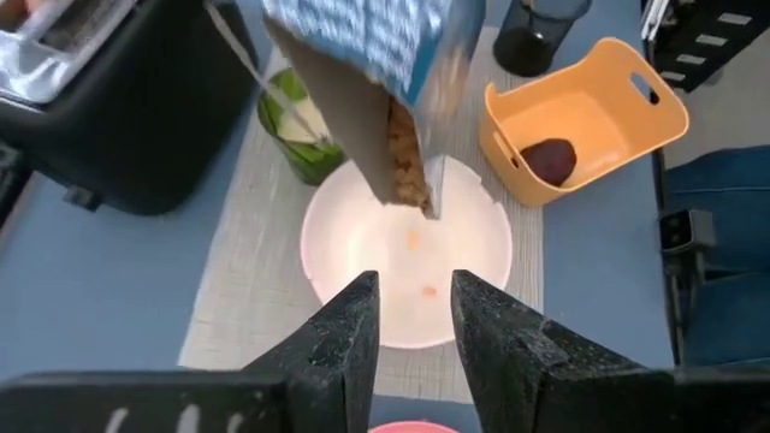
Would nudging the pale-green cup seen at (298, 120) a little to the left in the camera's view make the gap between the pale-green cup seen at (298, 120) and the gripper smaller or larger? Answer: larger
Should someone who says the pale-green cup seen at (298, 120) appears right of the gripper in the wrist camera view be corrected? Answer: yes
